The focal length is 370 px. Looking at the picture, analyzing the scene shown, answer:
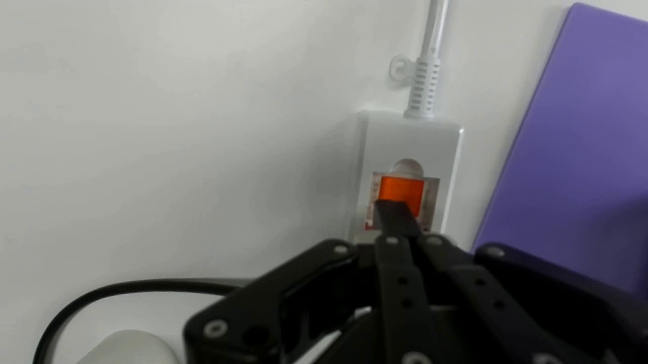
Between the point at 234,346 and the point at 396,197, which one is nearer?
the point at 234,346

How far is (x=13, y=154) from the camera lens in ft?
0.727

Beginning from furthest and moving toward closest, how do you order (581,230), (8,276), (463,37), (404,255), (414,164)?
(8,276), (581,230), (463,37), (414,164), (404,255)

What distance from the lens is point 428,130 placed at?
0.551ft

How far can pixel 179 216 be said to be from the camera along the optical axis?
0.229 meters

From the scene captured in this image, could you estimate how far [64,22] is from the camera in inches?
7.88

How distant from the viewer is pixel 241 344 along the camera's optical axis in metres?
0.085

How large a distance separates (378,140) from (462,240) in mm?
102

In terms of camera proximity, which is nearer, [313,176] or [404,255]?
[404,255]

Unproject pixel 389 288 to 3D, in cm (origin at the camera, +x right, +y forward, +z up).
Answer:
(1.6, 9.4, -2.7)

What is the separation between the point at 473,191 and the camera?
220 millimetres

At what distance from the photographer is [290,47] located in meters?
0.200

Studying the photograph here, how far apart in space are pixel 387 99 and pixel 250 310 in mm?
147

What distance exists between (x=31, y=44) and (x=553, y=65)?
28.3 centimetres

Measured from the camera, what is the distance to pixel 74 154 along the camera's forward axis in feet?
0.722

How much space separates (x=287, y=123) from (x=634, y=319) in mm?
169

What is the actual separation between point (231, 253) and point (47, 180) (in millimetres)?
118

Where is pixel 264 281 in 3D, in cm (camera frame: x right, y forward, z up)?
(-1.7, 10.3, -2.7)

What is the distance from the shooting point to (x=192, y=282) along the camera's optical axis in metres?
0.248

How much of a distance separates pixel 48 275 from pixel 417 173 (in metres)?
0.244

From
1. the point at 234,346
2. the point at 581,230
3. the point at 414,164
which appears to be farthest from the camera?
the point at 581,230

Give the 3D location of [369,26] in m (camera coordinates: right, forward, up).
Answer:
(0.023, 0.195, 0.083)

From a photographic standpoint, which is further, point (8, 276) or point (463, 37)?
point (8, 276)
